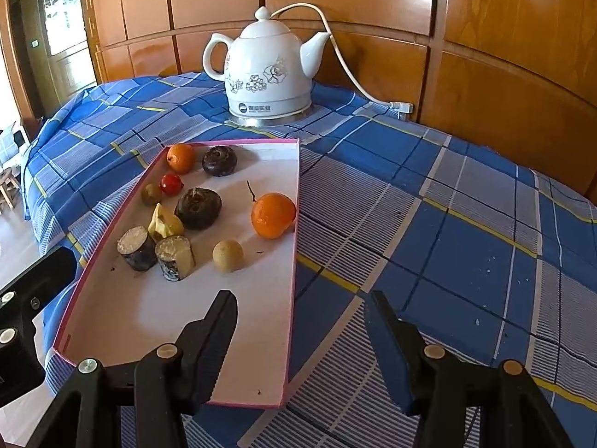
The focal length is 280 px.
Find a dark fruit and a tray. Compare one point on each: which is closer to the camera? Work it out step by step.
Dark fruit: at (219, 161), depth ≈ 32.8 cm
Tray: at (120, 313), depth ≈ 20.2 cm
Comparison: 20.2 < 32.8
Closer to the camera: tray
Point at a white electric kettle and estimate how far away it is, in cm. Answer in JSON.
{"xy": [268, 69], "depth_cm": 38.4}
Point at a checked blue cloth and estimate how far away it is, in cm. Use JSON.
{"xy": [481, 250], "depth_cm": 25.8}
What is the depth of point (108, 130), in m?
0.511
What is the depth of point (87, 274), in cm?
20.0
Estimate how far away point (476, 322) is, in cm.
20.0
